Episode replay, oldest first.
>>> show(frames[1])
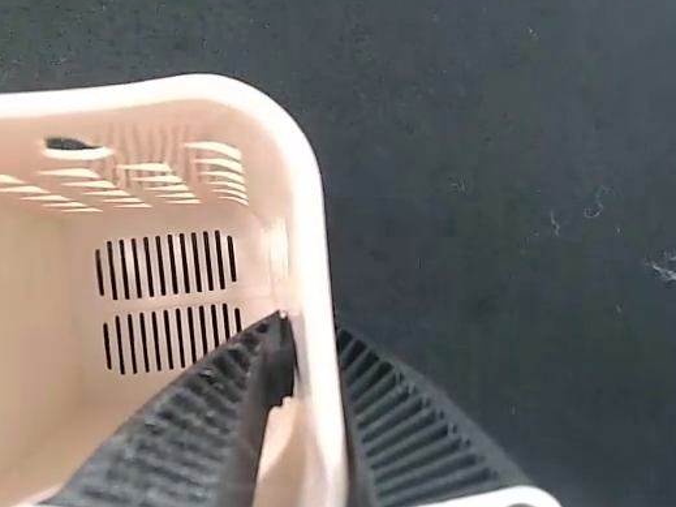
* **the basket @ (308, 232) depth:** 4.4in
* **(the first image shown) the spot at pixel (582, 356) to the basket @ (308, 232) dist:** 7.0in
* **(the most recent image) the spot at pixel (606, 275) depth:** 10.1in
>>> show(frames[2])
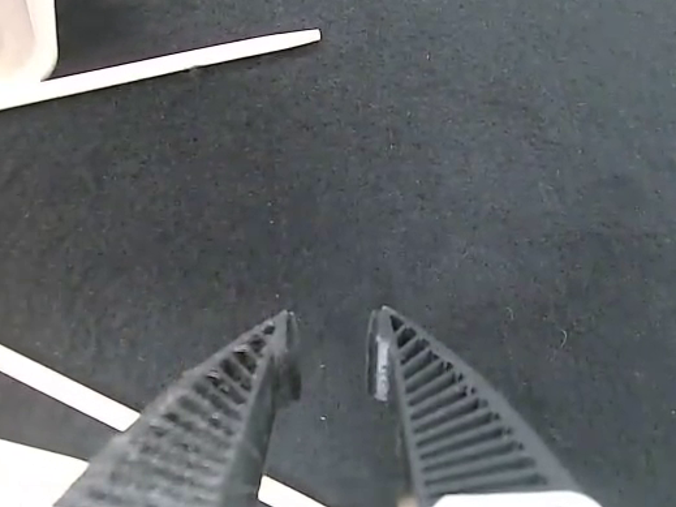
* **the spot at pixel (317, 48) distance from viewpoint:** 8.5in
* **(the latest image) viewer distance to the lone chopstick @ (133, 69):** 8.1in
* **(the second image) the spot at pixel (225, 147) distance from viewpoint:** 7.9in
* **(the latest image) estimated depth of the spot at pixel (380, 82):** 8.4in
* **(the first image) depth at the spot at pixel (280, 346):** 4.8in
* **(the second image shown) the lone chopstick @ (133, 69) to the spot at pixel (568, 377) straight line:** 6.9in
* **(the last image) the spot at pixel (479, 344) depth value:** 7.3in
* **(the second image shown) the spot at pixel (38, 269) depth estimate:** 7.1in
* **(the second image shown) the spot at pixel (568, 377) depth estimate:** 7.3in
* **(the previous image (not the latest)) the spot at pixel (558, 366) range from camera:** 9.6in
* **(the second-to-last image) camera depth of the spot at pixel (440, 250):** 10.0in
